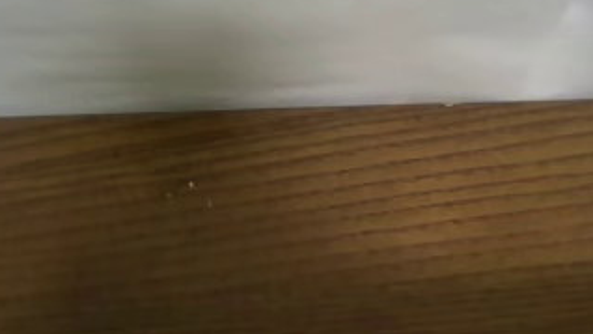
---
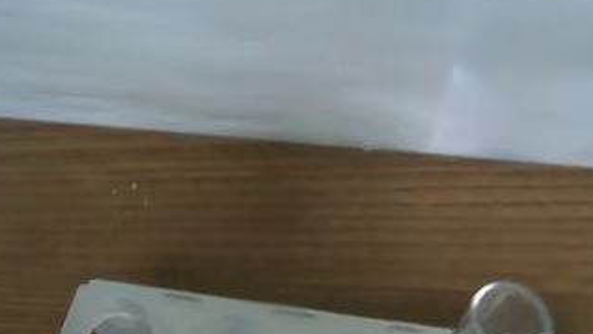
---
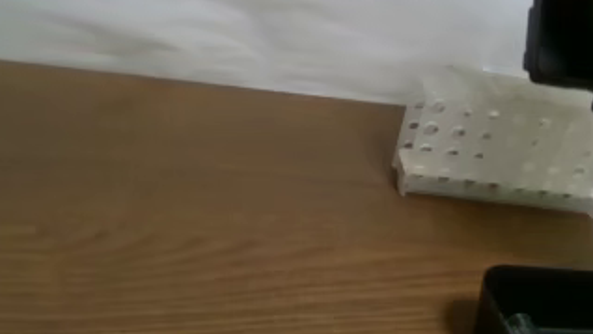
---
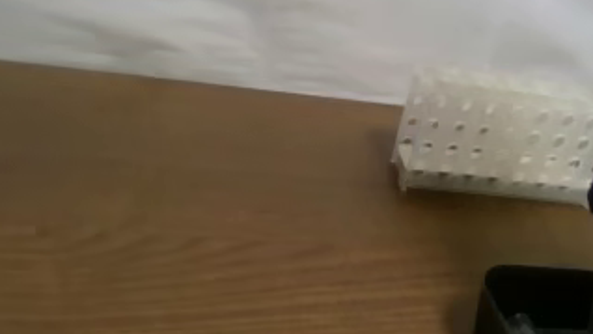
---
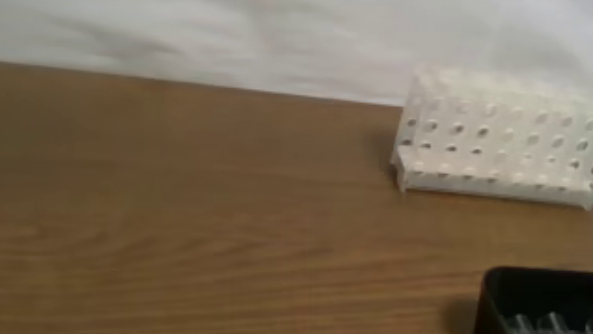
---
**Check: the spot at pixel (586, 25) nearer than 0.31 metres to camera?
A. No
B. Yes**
A.

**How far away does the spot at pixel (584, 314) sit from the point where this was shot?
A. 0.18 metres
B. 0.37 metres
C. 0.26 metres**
B.

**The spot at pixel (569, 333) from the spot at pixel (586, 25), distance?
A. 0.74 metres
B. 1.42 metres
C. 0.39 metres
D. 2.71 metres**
C.

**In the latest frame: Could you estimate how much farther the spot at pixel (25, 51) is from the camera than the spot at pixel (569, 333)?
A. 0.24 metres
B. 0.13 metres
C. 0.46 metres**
A.

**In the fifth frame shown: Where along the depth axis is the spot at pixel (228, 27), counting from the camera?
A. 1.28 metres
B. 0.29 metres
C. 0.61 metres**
C.

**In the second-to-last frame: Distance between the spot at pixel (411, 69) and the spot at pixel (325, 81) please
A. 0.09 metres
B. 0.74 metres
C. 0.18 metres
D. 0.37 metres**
A.

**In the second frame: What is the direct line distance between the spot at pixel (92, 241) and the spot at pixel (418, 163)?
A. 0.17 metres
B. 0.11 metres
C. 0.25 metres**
A.

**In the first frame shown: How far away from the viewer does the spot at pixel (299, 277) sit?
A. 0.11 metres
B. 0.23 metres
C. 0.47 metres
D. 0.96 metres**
B.

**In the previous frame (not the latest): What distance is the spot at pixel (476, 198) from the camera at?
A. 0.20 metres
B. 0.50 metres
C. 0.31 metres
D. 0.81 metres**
B.

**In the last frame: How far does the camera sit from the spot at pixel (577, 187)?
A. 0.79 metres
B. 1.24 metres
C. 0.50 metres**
C.

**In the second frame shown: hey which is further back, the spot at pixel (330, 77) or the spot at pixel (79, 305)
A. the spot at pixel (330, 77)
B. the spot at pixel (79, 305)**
A.

